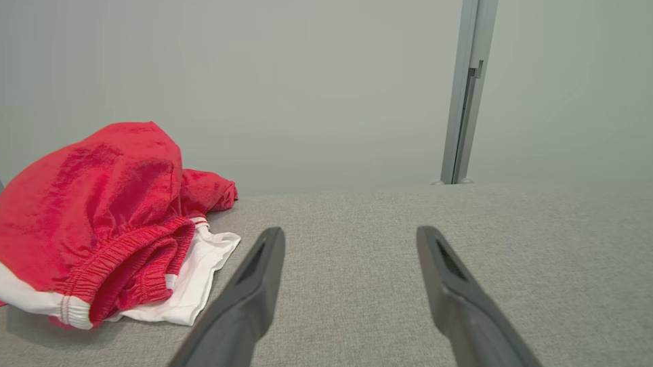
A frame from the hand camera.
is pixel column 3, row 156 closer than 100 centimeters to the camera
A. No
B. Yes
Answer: B. Yes
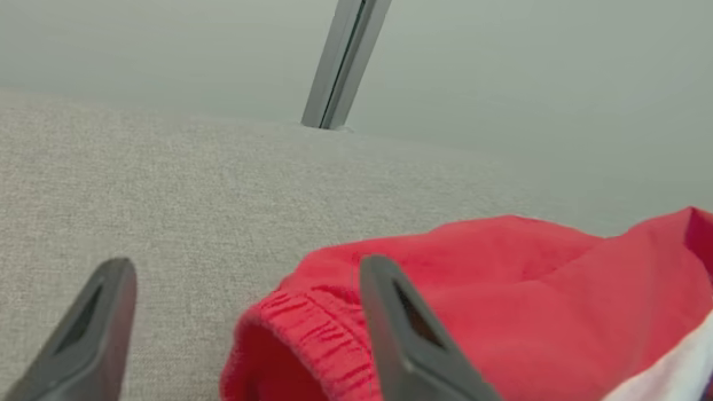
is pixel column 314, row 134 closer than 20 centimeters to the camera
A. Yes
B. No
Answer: B. No
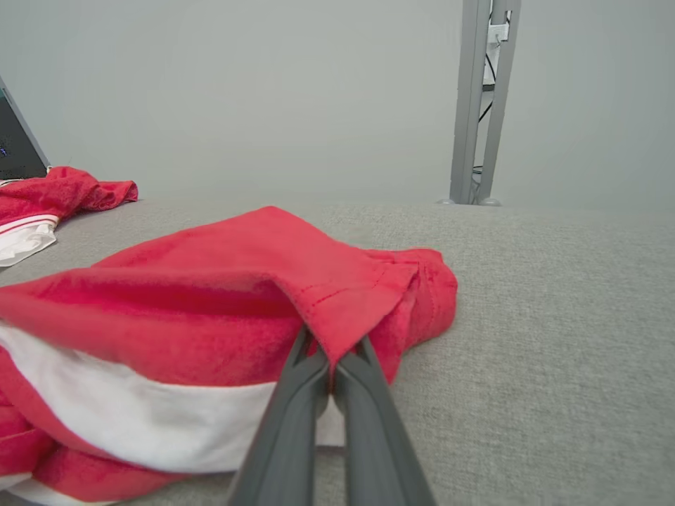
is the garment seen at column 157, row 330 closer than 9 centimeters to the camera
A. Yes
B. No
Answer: B. No
